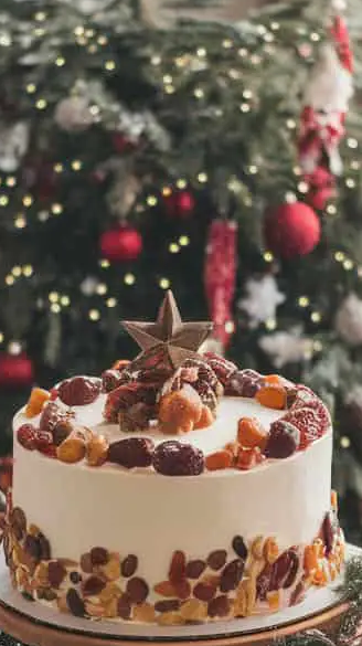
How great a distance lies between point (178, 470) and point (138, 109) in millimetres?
1537

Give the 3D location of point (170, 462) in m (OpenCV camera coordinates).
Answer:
(-0.01, 0.12, 1.56)

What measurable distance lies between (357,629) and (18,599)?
1.04 ft

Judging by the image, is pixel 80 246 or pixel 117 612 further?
pixel 80 246

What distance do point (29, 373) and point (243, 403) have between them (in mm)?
1209

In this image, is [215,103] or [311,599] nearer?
[311,599]

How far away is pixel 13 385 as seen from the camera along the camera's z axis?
2.96 meters

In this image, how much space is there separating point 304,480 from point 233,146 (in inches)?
55.8

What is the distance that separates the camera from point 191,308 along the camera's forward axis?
306 cm

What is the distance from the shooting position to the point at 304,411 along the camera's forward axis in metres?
1.71

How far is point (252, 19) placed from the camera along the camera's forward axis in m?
3.16

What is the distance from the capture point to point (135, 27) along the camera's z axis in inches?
119

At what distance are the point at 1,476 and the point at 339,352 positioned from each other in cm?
84

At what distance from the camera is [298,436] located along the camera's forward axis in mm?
1635

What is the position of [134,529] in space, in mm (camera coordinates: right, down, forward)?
(-41, 181, 1576)

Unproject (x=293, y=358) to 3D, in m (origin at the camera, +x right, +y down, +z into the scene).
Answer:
(0.19, 0.06, 2.98)

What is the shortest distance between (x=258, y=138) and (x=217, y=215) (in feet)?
0.48

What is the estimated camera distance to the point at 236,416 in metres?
1.72

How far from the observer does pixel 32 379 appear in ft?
9.78

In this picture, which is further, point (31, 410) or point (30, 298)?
point (30, 298)

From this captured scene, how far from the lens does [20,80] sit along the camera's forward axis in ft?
9.93
